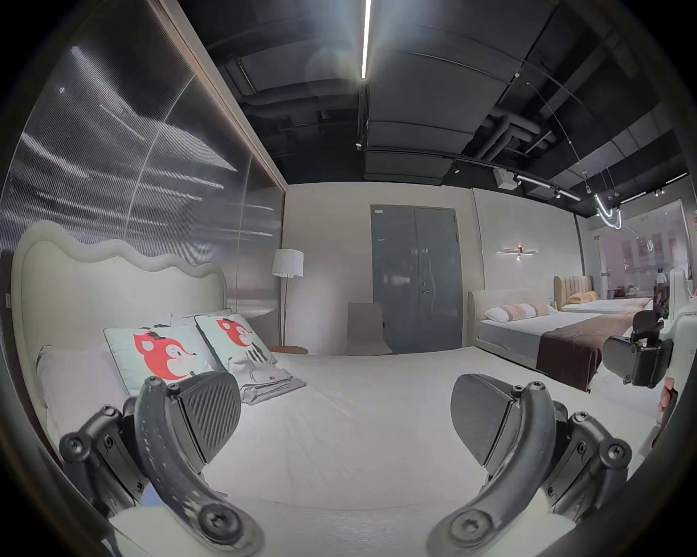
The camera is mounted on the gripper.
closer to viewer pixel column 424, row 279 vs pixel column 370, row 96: pixel column 370, row 96
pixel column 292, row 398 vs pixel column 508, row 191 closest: pixel column 292, row 398
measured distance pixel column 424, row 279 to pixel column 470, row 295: 2.6 feet
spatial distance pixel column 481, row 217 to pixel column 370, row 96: 8.9 feet
